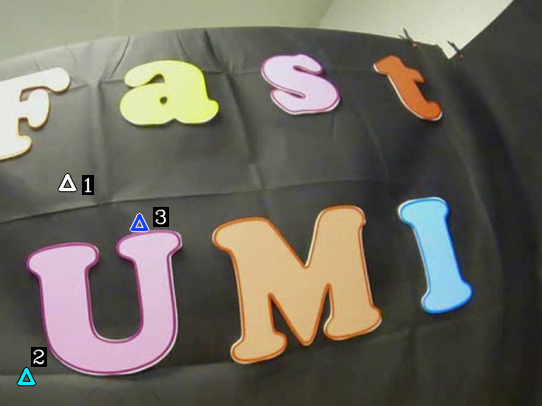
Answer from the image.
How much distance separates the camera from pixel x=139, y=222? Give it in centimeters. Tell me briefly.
Estimated at 68.5 centimetres.
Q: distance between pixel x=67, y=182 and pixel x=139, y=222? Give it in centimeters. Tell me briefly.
About 19.9 centimetres.
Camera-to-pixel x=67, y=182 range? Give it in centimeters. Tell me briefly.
About 70.2 centimetres.
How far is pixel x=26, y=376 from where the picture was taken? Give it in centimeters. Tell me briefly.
48.7 centimetres or so.
